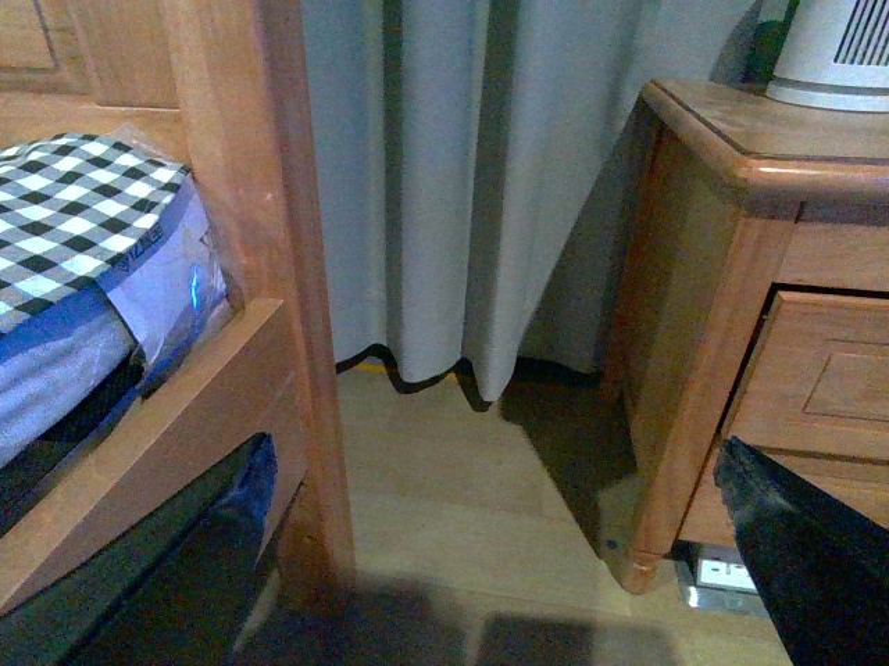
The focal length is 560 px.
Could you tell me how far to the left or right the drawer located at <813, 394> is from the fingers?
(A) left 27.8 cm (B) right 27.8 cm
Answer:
B
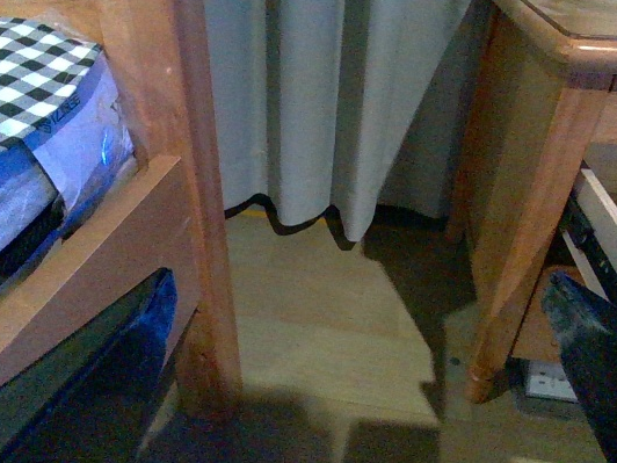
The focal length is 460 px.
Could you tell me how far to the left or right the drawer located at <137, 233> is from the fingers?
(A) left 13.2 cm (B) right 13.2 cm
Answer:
A
